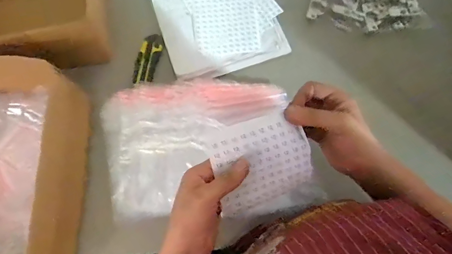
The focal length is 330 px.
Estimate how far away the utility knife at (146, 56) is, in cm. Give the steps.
Edges: (155, 34), (139, 83)
Actual span across the view ≈ 10.0 cm
Apparent span = √((155 − 139)² + (83 − 34)²) = 52 px
Depth = focal length × actual span ÷ apparent span = 330 × 10.0 ÷ 52 = 63.5 cm
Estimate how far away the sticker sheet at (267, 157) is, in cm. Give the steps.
Edges: (213, 174), (309, 145)
Actual span across the view ≈ 12.3 cm
Apparent span = √((309 − 213)² + (174 − 145)²) = 100 px
Depth = focal length × actual span ÷ apparent span = 330 × 12.3 ÷ 100 = 40.6 cm
